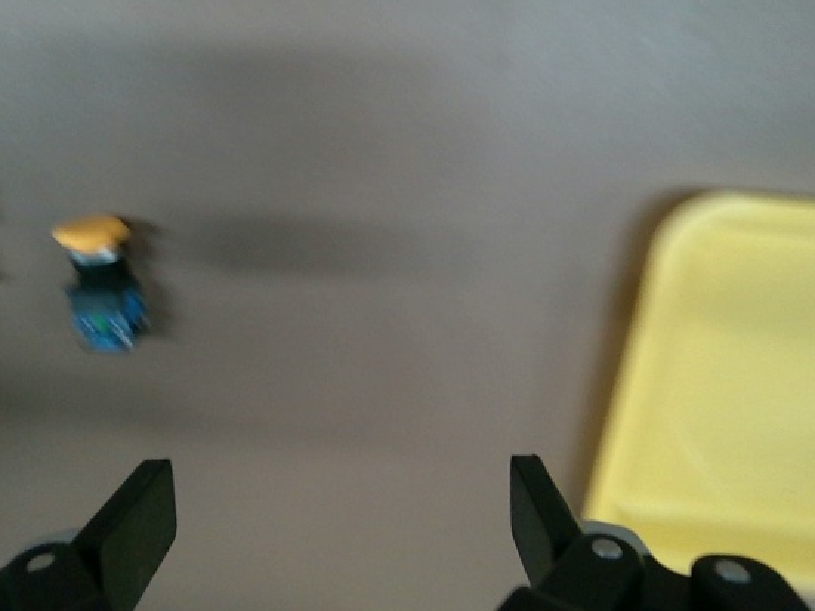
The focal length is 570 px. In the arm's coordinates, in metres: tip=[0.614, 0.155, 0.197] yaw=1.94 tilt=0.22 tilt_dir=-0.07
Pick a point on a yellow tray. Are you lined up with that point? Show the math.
Yellow tray: at (732, 375)
Going straight down, the gripper lands at: (390, 253)
Error right in the image ≈ 0.219 m
Error up in the image ≈ -0.079 m
Image right, in the arm's axes = (cos(yaw), sin(yaw)) = (cos(1.94), sin(1.94)) = (-0.361, 0.933)
Image up, in the arm's axes = (-sin(yaw), cos(yaw)) = (-0.933, -0.361)
Move = error right × image right + error up × image up = 0.219 × (-0.361, 0.933) + (-0.079) × (-0.933, -0.361) = (-0.005, 0.233) m
Target = tip + move = (0.614, 0.155) + (-0.005, 0.233) = (0.609, 0.388) m
Length of the move = √((-0.005)² + 0.233²) = 0.233 m
Lined up (within 0.02 m)? 0.233 ≥ 0.02, so no
